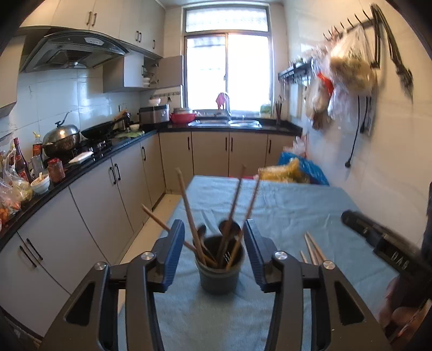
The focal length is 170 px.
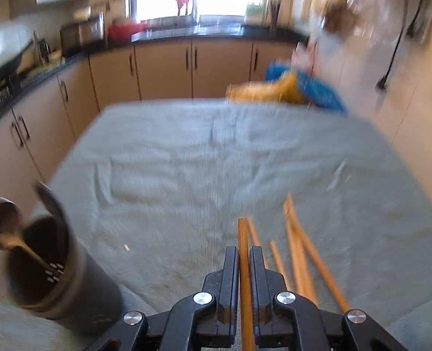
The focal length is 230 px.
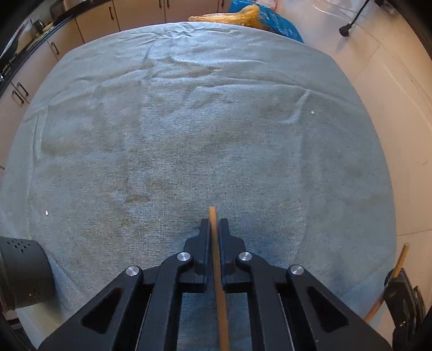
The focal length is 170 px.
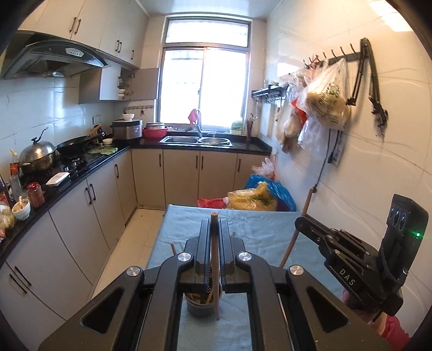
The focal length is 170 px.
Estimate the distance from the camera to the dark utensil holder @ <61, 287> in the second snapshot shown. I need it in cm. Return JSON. {"value_cm": 11}
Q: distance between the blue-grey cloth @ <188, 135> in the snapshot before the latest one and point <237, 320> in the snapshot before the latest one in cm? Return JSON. {"value_cm": 17}
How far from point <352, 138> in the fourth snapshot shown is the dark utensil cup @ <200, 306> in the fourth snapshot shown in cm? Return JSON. {"value_cm": 85}
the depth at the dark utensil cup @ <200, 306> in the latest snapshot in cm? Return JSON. {"value_cm": 27}
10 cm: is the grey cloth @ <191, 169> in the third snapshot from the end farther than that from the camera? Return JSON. {"value": true}
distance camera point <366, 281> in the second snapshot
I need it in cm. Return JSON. {"value_cm": 20}
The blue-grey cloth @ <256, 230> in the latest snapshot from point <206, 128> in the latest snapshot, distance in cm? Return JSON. {"value_cm": 173}
